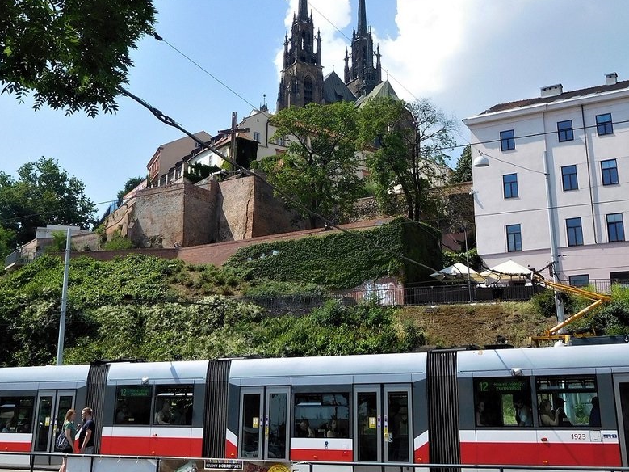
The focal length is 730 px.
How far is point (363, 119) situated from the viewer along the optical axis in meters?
50.3

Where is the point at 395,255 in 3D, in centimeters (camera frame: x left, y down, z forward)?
(-441, 107, 4008)

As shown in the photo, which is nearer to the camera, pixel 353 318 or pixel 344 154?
pixel 353 318

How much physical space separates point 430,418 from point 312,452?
272 cm

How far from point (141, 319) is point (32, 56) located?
31.5m

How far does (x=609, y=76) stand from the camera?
4651 centimetres

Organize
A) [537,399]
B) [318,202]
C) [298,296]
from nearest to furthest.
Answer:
[537,399], [298,296], [318,202]

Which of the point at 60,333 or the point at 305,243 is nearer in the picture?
the point at 60,333

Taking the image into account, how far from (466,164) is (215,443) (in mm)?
46514

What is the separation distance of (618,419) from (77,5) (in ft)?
38.0

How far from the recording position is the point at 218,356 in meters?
33.6

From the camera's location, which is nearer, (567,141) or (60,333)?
(60,333)

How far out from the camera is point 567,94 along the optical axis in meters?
44.1

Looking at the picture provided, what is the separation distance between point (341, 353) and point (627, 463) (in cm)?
1925

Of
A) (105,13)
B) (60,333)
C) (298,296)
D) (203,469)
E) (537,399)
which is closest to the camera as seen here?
(105,13)

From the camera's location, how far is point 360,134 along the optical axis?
165 feet

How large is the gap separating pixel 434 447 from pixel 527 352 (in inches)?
106

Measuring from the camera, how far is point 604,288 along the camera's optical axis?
124 ft

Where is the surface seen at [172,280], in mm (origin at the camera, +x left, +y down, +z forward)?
(8724, 2692, 45036)

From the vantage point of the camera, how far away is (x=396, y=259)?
40.0m

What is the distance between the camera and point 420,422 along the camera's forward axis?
15.2 metres

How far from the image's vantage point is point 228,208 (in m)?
60.1

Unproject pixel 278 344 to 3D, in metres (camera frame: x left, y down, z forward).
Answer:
(1.64, 4.90, 33.26)
